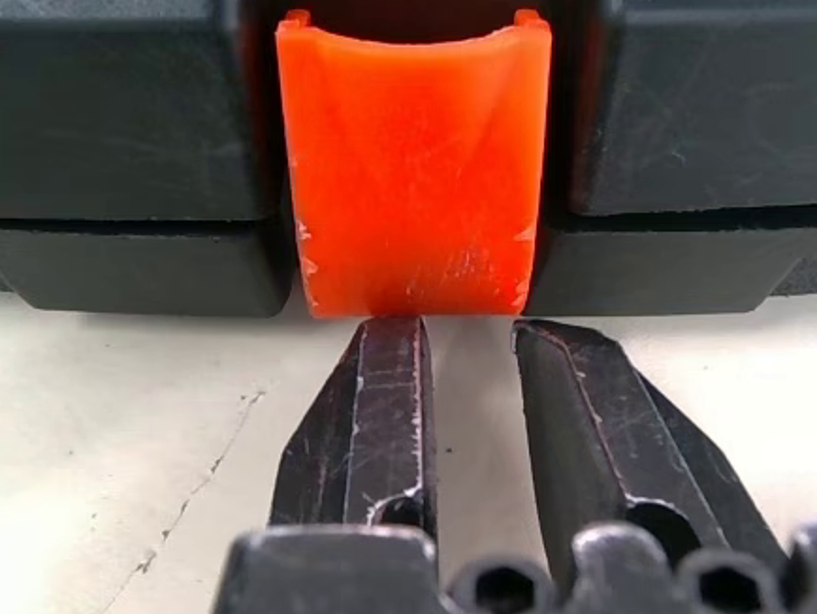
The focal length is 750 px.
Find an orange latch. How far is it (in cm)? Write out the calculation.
Position in the image: (411, 168)
Edge pixels: (288, 163), (543, 163)
Size in pixels = 543 − 288 = 255 px
Physical size ≈ 2.6 cm
Distance from the camera = focal length × physical size / size in pixels = 750 × 2.6 / 255 = 7.6 cm
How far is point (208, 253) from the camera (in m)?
0.093
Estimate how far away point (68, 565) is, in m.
0.105
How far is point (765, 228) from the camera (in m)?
0.085
